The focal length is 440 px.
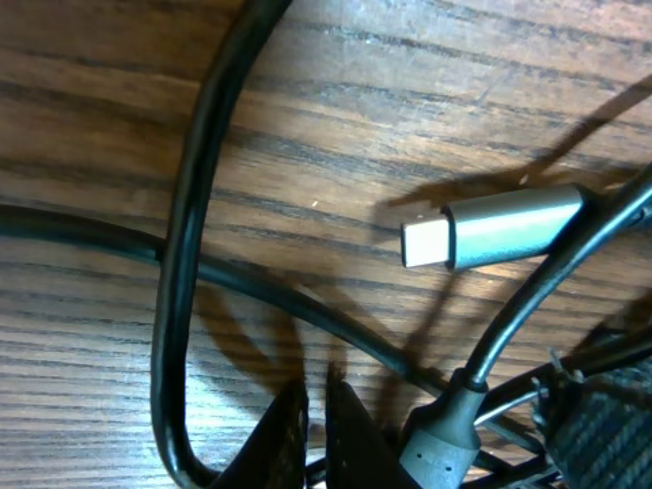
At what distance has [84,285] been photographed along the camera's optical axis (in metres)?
0.071

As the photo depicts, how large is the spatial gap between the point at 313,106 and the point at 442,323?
0.176ft

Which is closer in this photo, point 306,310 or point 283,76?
point 283,76

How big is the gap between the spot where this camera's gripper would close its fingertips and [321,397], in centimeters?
0.3

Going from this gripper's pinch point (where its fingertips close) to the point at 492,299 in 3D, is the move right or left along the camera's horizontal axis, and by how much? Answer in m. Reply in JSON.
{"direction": "right", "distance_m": 0.037}

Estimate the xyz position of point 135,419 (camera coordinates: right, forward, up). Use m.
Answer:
(-0.039, 0.090, -0.036)

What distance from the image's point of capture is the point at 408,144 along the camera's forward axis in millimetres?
69

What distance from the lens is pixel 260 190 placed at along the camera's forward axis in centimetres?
6.9

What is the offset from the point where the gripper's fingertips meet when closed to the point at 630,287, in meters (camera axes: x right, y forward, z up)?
(0.071, 0.004, 0.024)

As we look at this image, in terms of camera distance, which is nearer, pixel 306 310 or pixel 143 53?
pixel 143 53

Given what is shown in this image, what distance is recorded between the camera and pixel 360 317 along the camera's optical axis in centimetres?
8.7

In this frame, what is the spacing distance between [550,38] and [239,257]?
58 mm

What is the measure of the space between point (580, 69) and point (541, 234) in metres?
0.026

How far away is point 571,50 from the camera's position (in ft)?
0.219

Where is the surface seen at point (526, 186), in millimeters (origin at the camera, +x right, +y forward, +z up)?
(35, 78, 10)

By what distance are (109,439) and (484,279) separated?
0.276 ft

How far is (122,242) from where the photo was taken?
2.62 inches

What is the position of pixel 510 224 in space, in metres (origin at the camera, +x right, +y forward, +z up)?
(0.030, 0.073, 0.003)

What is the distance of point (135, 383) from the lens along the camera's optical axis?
0.084m

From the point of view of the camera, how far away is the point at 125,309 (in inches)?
2.96

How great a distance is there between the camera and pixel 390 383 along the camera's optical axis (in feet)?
0.327

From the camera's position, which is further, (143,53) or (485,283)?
(485,283)

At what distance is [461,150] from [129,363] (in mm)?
70
